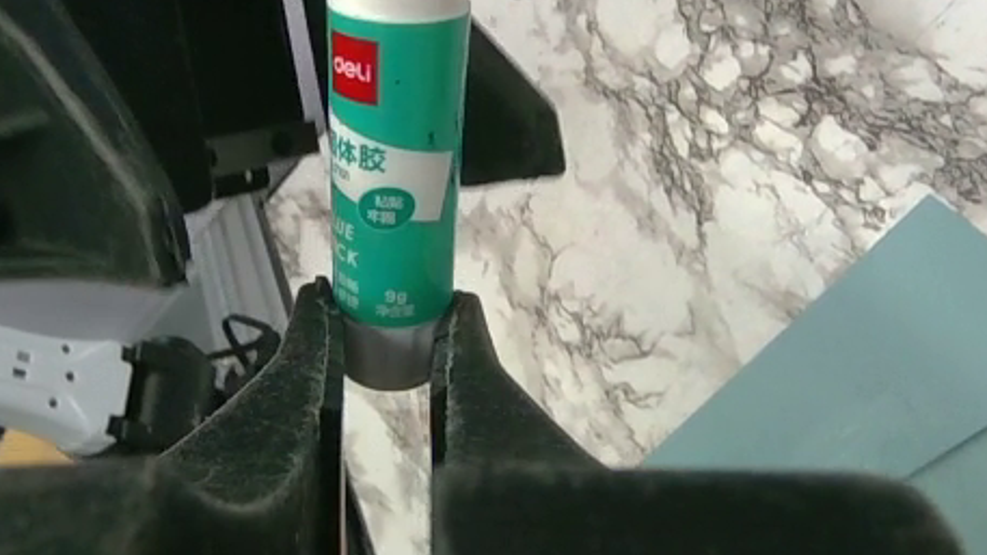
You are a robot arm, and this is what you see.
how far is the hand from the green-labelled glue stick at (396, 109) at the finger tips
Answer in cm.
Roughly 4.9 cm.
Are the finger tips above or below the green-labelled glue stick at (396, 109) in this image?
Below.
